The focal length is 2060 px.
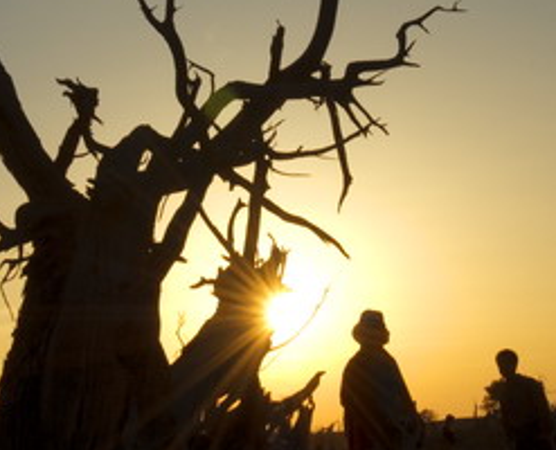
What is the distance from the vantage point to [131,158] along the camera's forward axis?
16.2 m

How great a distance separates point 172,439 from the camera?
15.3 m

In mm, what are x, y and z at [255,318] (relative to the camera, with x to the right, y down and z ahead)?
(-177, 730, 16183)

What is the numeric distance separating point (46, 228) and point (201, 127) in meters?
1.48

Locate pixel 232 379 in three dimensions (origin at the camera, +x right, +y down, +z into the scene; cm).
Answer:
(-34, 117, 1572)

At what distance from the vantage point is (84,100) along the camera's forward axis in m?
16.8

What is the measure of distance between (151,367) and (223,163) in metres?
1.89

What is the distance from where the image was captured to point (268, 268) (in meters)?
16.5

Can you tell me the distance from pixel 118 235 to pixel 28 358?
3.89 feet

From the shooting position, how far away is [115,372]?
15.8 meters

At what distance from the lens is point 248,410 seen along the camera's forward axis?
50.8ft

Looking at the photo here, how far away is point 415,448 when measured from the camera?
1744 cm

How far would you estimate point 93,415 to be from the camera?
15.7 meters

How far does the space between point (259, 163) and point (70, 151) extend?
159 centimetres

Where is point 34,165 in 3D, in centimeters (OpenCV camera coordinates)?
(-195, -48, 1649)

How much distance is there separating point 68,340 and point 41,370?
37 centimetres

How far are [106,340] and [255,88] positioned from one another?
245cm

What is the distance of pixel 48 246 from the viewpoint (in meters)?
16.4
